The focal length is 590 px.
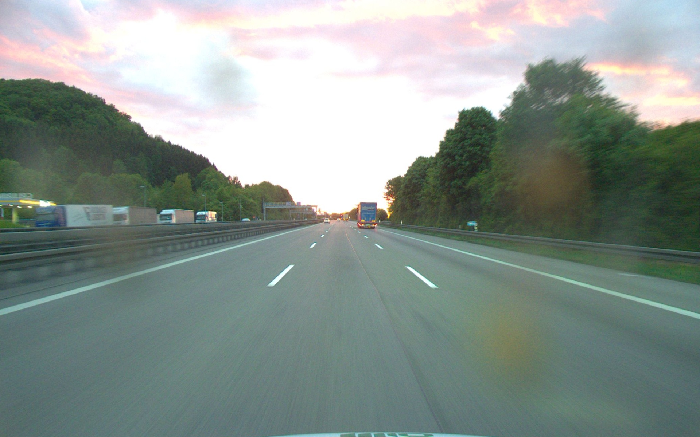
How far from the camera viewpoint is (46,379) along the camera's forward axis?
18.4ft

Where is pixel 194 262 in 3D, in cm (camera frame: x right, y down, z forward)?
(-551, 154, 2012)

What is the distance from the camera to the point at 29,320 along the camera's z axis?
28.8 feet

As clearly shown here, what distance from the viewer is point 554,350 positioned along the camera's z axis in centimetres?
718

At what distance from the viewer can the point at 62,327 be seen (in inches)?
325

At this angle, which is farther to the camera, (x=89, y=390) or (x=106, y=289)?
(x=106, y=289)

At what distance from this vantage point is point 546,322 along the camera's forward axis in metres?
9.11

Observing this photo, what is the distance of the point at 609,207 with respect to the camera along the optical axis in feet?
98.3

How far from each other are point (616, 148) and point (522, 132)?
1060 centimetres

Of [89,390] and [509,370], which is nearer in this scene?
[89,390]

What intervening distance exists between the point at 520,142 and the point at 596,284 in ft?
96.0

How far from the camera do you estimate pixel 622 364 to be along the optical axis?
6518 mm

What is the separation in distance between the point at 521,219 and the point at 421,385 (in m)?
39.4

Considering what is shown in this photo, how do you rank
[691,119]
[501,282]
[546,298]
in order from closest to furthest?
[546,298]
[501,282]
[691,119]

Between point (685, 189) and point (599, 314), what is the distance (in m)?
15.7

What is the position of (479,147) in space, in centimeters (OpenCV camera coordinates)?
(1270, -661, 6047)

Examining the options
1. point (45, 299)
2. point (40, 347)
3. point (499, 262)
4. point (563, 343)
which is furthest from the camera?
point (499, 262)

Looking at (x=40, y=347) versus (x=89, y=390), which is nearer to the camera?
(x=89, y=390)

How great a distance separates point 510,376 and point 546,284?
9.22m

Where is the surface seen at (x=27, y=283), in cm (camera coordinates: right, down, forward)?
(-740, 148, 1325)

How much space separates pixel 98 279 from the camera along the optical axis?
1439 centimetres

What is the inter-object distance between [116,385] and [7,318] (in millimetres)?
4762

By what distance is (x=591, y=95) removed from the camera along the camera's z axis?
135 feet
